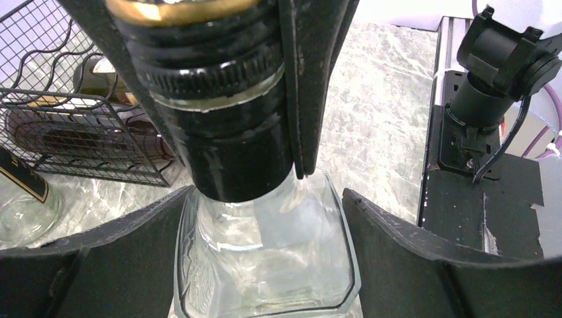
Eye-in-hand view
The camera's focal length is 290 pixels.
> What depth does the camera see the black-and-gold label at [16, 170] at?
11.1 inches
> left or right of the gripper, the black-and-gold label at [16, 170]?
left
